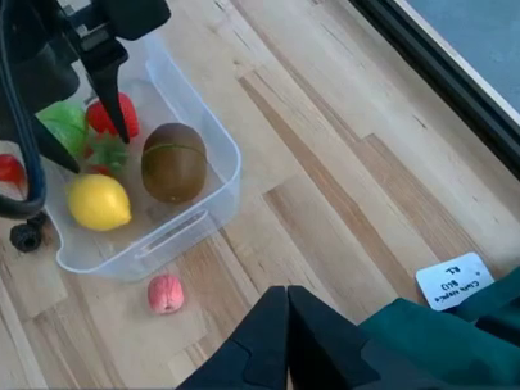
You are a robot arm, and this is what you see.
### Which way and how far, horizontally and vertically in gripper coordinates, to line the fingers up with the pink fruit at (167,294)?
Left 2.9 in, then down 4.1 in

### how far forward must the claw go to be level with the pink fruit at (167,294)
7.6 in

